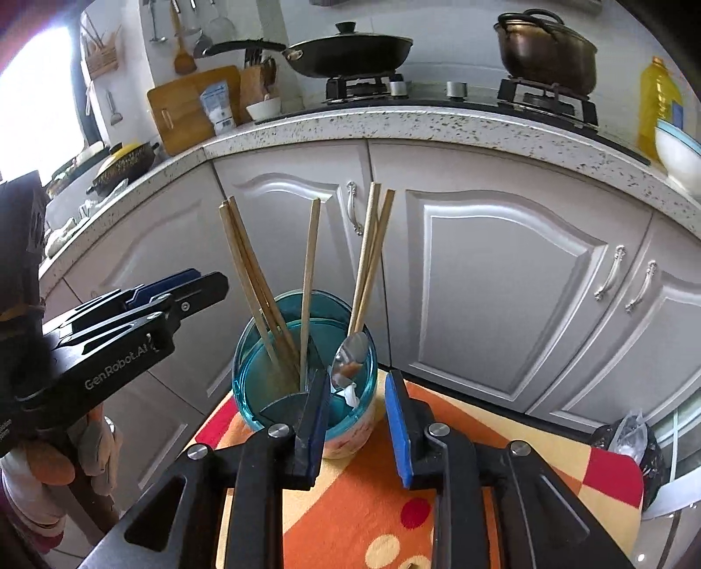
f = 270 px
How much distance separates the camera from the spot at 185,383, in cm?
Roughly 68.6 centimeters.

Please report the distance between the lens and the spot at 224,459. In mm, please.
It's roughly 67 millimeters from the lens.

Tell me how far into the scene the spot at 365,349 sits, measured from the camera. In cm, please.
Roughly 18.1 centimeters from the viewpoint.

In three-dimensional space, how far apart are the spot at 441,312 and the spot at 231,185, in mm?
I'd say 589 millimeters.

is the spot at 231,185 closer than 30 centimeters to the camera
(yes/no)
No.

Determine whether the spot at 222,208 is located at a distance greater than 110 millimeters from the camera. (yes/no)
Yes.

